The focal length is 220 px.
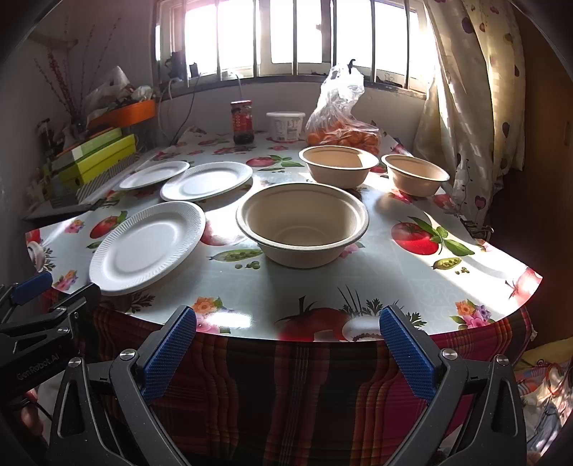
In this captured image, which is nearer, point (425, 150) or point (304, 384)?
point (304, 384)

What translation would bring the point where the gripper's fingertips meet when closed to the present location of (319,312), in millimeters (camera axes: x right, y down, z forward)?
(27, 21, 46)

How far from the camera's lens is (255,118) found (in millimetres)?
716

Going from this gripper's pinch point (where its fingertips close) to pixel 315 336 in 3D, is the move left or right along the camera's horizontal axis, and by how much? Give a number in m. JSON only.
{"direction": "right", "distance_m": 0.020}

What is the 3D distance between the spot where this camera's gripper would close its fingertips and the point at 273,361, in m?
0.06

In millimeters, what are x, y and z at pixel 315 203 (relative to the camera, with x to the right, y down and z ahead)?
(35, -49, 265)

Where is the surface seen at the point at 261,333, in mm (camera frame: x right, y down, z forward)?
(-19, 69, 159)

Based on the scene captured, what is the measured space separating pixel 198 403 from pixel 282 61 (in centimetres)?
97.5

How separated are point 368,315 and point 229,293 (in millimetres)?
124

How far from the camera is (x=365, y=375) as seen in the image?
0.453 ft

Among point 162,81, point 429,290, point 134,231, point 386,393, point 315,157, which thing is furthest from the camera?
point 162,81

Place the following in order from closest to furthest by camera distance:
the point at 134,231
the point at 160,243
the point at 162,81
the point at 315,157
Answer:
1. the point at 160,243
2. the point at 134,231
3. the point at 315,157
4. the point at 162,81

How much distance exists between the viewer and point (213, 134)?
0.75m

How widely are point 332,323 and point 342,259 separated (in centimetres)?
8.0

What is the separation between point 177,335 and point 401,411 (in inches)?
7.24

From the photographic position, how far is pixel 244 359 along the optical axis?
0.15m

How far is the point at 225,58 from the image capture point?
58.9 cm

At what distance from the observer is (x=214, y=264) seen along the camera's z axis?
223mm

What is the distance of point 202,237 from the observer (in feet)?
0.85

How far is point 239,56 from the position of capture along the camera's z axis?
59.1 cm

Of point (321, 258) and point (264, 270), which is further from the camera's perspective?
point (264, 270)

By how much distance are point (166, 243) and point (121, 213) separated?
0.19m

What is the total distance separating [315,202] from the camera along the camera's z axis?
0.27m

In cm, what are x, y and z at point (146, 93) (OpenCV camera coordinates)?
(-52.6, -56.6, 55.9)

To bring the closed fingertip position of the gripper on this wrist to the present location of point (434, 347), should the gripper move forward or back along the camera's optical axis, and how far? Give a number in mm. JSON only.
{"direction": "back", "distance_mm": 63}

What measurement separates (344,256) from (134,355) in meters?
0.21

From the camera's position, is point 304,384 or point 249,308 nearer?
point 304,384
